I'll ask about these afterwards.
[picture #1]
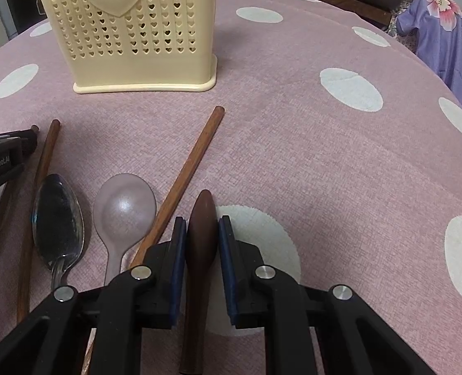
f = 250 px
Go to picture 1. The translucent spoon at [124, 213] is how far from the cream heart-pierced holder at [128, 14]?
I get 5.2 inches.
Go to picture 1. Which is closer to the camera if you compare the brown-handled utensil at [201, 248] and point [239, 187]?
Closer: the brown-handled utensil at [201, 248]
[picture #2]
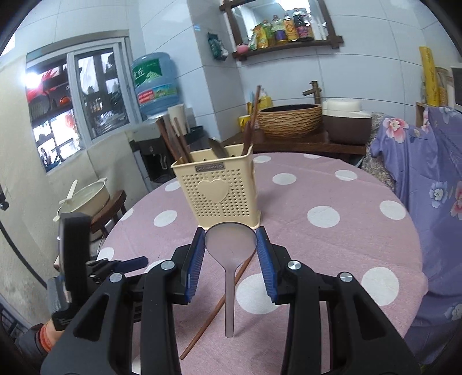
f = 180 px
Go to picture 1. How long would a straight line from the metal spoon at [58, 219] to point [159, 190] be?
~2.4 inches
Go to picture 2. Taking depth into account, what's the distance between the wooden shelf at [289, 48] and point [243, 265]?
About 48.2 inches.
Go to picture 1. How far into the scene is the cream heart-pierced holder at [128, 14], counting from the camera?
Close to 5.2 inches.
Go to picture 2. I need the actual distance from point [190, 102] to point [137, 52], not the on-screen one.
Best guess: 25.6 inches.
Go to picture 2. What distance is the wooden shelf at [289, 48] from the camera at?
Its depth is about 32.9 inches.
